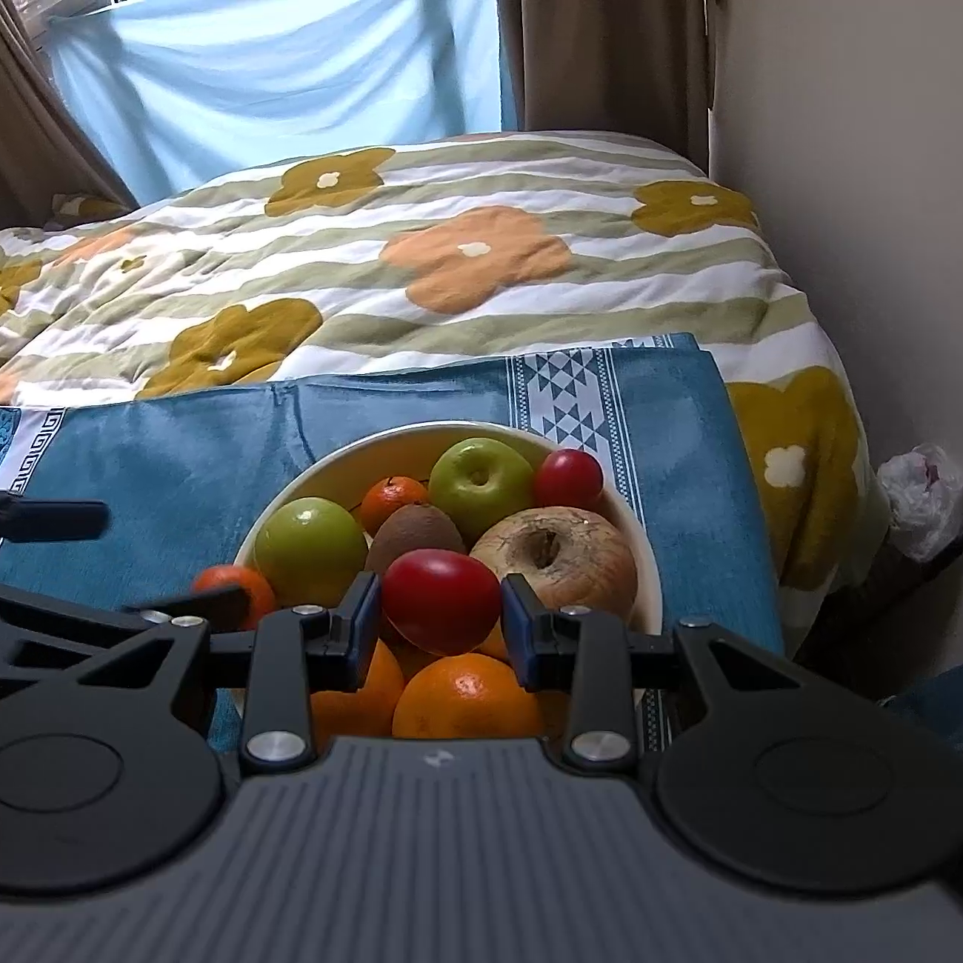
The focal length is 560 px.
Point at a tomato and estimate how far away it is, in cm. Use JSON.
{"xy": [438, 596], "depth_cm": 13.3}
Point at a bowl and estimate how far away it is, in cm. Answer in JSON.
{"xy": [410, 450], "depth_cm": 29.6}
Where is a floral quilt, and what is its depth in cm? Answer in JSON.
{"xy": [422, 255], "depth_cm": 80.7}
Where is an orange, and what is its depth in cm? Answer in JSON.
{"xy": [464, 697], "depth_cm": 17.8}
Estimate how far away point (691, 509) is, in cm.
26.9
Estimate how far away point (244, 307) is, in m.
0.80
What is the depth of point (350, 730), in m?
0.19
